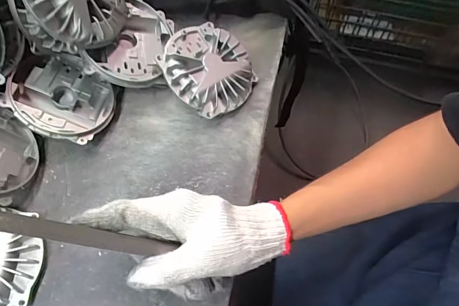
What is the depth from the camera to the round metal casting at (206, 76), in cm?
43.5
